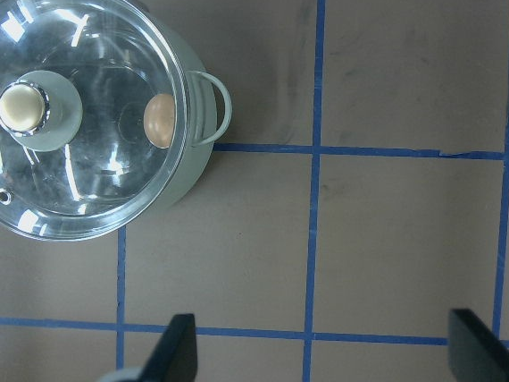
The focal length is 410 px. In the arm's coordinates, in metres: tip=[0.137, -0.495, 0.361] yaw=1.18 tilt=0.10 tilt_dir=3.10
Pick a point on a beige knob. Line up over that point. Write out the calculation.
Beige knob: at (22, 105)
Where the gripper would land: (308, 213)
Gap right in the picture ≈ -0.221 m
Gap up in the picture ≈ 0.110 m
Picture right, in the arm's axes = (cos(yaw), sin(yaw)) = (cos(1.18), sin(1.18)) = (0.381, 0.925)
Picture up, in the arm's axes = (-sin(yaw), cos(yaw)) = (-0.925, 0.381)
Move = gap right × picture right + gap up × picture up = -0.221 × (0.381, 0.925) + 0.110 × (-0.925, 0.381) = (-0.186, -0.163) m
Goal = tip + move = (0.137, -0.495) + (-0.186, -0.163) = (-0.049, -0.658) m
Length of the move = √((-0.186)² + (-0.163)²) = 0.247 m
Lined up before moving (within 0.02 m)? 0.247 ≥ 0.02, so no
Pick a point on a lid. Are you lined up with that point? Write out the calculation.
Lid: at (86, 60)
Where the gripper would land: (308, 213)
Gap right in the picture ≈ -0.245 m
Gap up in the picture ≈ 0.182 m
Picture right, in the arm's axes = (cos(yaw), sin(yaw)) = (cos(1.18), sin(1.18)) = (0.381, 0.925)
Picture up, in the arm's axes = (-sin(yaw), cos(yaw)) = (-0.925, 0.381)
Move = gap right × picture right + gap up × picture up = -0.245 × (0.381, 0.925) + 0.182 × (-0.925, 0.381) = (-0.262, -0.157) m
Goal = tip + move = (0.137, -0.495) + (-0.262, -0.157) = (-0.125, -0.652) m
Length of the move = √((-0.262)² + (-0.157)²) = 0.305 m
Lined up (within 0.02 m)? 0.305 ≥ 0.02, so no
